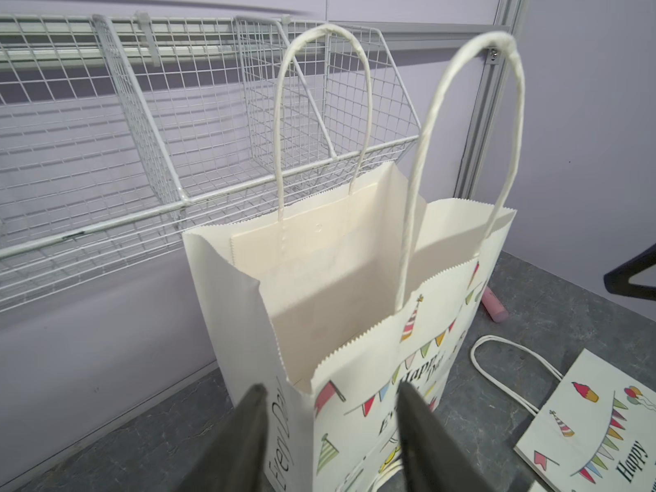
Which is farther out, the point at 354,384 or the point at 586,395? The point at 586,395 is further.
Which is the far one, the point at 208,415 or the point at 12,127? It's the point at 208,415.
How far away from the viewer does the point at 611,162 sit? No need to be exact. It's 47 centimeters away.
What's the depth of the point at 148,39 in this frame? No need to be exact. I'd estimate 22 centimeters.
Report the depth value at the point at 6,178. No need to be exact. 23 centimeters or so.
